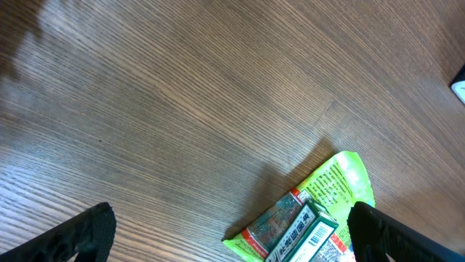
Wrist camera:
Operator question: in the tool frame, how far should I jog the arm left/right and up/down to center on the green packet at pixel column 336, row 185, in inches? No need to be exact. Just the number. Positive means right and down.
(5, 4)
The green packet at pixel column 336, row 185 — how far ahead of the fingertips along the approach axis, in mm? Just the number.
146
